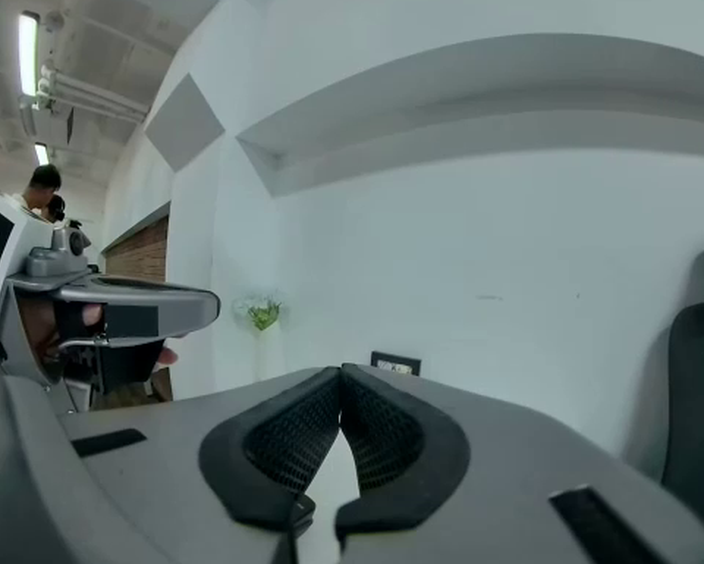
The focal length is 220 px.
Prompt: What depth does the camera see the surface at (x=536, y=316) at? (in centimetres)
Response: 35cm

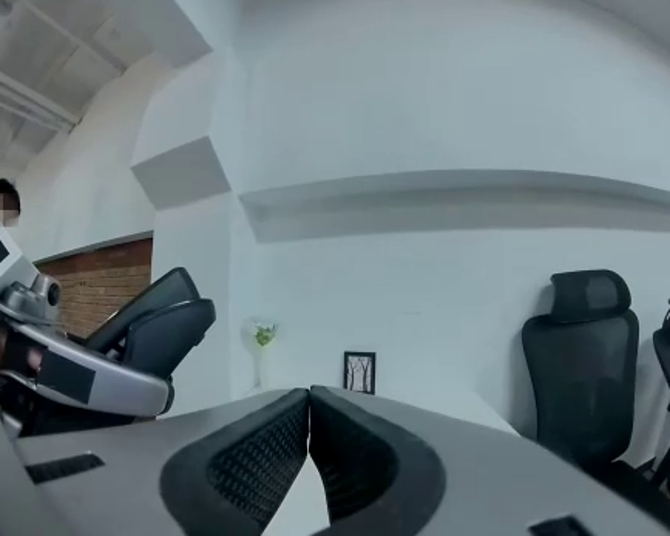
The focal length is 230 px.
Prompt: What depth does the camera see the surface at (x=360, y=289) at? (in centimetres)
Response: 83cm

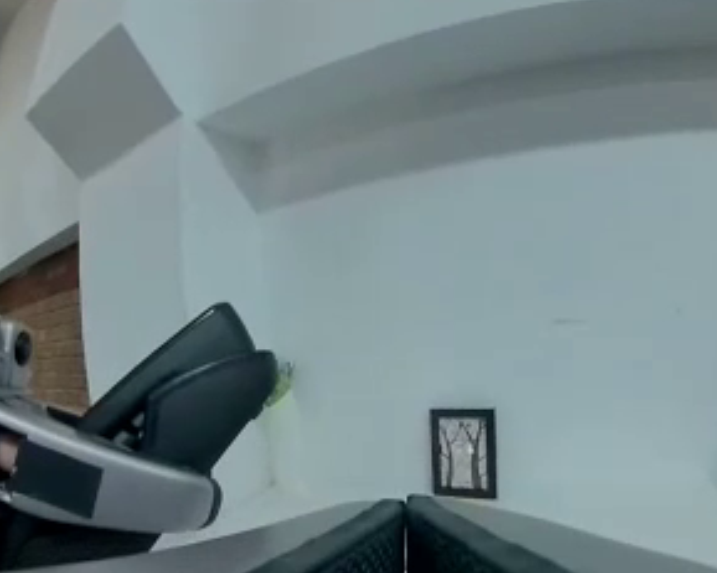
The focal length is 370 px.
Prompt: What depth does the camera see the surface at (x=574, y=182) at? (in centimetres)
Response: 53cm

